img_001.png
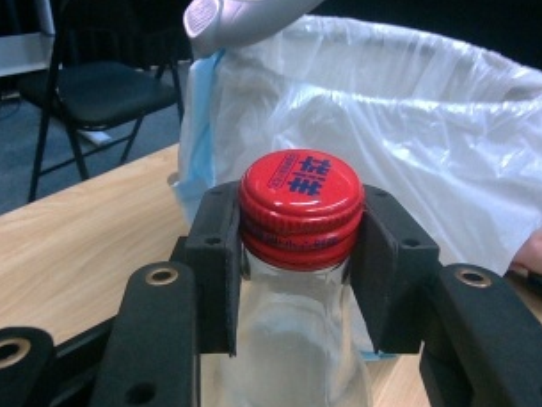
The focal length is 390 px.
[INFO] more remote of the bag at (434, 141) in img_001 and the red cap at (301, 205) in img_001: The bag.
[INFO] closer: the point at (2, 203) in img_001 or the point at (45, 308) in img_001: The point at (45, 308) in img_001.
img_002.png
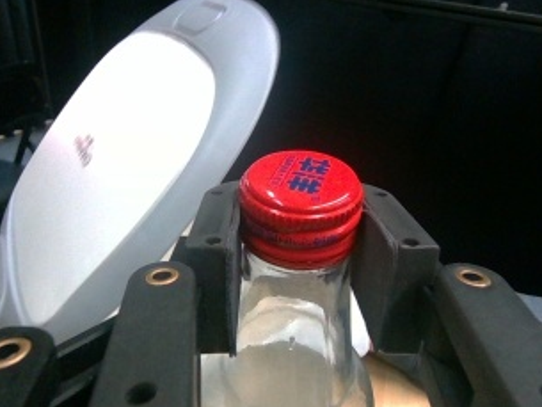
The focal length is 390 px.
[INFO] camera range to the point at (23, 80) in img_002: 94.3 centimetres.
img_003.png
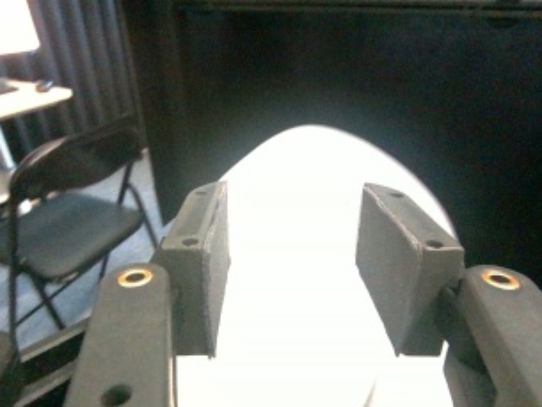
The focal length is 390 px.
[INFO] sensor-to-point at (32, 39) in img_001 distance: 162.7 centimetres.
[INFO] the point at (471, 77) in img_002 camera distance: 109.1 centimetres.
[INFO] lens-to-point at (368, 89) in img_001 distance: 34.2 centimetres.
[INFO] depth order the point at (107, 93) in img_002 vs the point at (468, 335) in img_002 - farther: The point at (107, 93) in img_002.
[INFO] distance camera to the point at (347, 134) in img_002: 127.6 centimetres.
